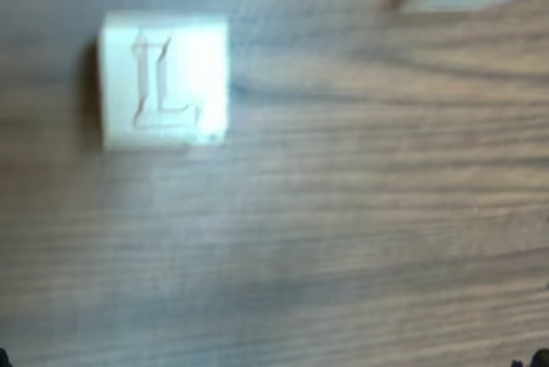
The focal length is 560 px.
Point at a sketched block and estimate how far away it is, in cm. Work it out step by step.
Pixel: (162, 50)
Endpoints: (163, 16), (163, 147)
Size in the image = 147 - 16 = 131 px
Physical size ~ 3.1 cm
Distance from the camera = focal length * physical size / size in the image = 560 * 3.1 / 131 = 13.3 cm
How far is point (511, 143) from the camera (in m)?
0.202
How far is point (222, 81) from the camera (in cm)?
13.9
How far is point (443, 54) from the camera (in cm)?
19.0
